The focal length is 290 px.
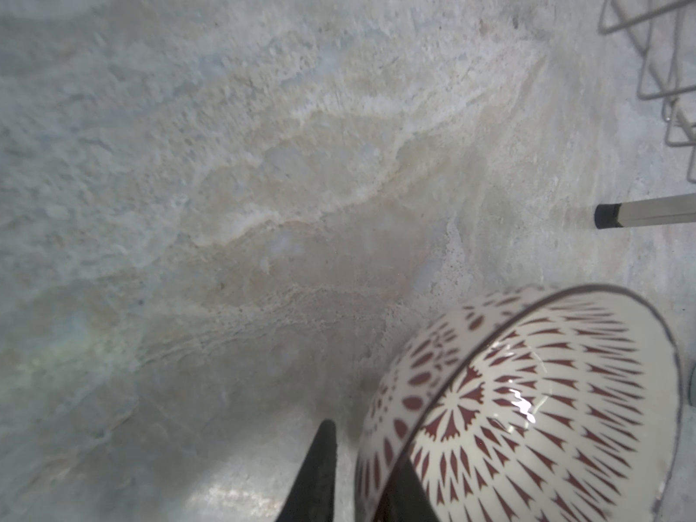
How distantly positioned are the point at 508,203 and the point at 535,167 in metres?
0.031

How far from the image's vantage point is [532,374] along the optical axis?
118 millimetres

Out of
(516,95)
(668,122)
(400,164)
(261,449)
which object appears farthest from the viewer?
(668,122)

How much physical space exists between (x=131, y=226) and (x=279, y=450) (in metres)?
0.084

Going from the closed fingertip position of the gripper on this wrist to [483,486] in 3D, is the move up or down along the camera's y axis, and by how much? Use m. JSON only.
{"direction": "down", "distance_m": 0.034}

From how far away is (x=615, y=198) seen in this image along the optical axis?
0.209 m

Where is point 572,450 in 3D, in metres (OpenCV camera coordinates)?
(0.089, 0.070, 0.112)

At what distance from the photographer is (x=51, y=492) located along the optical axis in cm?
7.8

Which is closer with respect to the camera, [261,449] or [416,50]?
[261,449]

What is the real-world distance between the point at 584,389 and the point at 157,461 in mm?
152

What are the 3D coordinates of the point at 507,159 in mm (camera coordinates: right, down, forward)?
(85, -50, 154)

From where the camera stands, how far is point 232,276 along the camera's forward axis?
9.6cm

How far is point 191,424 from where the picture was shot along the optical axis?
0.303 ft

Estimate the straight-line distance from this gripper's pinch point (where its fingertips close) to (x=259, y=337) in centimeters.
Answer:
4.3

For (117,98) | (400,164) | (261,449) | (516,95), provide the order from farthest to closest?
1. (516,95)
2. (400,164)
3. (261,449)
4. (117,98)

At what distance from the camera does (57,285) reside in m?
0.078

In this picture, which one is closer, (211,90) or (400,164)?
(211,90)

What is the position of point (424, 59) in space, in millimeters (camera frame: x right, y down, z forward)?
(33, -81, 127)

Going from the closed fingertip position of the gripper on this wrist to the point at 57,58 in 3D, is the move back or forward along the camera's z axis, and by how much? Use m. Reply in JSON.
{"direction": "back", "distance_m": 0.017}

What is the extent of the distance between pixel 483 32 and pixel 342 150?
9.8cm

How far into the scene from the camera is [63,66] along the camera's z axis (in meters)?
0.077

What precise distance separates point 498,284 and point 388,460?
118mm

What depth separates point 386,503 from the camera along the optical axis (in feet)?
0.207

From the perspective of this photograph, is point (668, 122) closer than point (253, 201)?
No

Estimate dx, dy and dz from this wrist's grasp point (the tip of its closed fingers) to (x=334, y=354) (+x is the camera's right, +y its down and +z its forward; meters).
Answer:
(-0.007, -0.019, 0.020)

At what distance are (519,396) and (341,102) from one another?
13.3cm

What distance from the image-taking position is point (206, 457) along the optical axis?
0.095m
